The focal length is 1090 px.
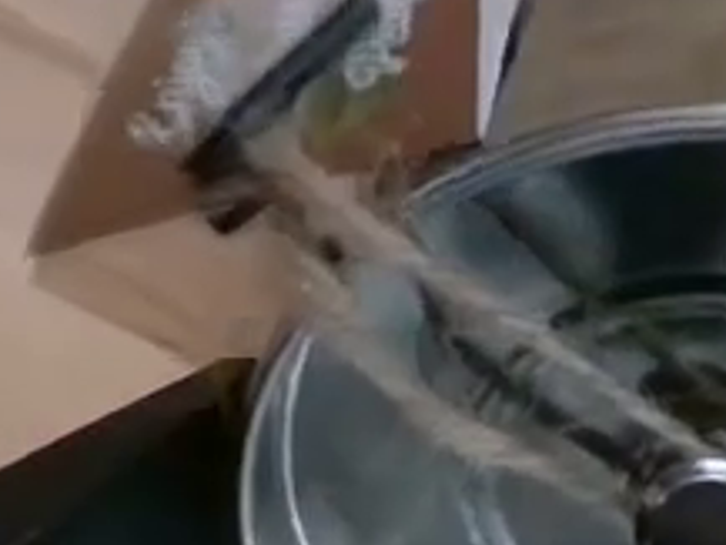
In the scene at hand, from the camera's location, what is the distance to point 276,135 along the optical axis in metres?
0.090

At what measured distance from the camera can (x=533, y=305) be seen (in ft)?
0.272

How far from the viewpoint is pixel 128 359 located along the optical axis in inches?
7.89

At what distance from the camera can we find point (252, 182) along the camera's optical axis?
0.088 m

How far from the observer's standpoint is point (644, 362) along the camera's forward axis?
82mm

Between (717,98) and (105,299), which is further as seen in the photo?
(105,299)

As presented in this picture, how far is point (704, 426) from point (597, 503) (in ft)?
0.038

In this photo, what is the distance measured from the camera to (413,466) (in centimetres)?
9.1

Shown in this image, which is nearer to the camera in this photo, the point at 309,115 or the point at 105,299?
the point at 309,115

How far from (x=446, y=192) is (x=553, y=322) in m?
0.015

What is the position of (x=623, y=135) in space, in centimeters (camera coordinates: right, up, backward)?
(1.8, 0.9, -7.1)

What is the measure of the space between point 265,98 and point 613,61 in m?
0.030

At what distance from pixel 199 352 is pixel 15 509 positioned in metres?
0.119

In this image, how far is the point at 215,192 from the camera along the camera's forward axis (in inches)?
3.57

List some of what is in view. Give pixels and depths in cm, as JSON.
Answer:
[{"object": "silvery tin cup holder", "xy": [714, 429], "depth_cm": 8.0}]

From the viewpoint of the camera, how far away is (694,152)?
74mm

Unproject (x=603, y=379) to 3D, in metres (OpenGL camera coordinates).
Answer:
(0.018, -0.008, -0.081)
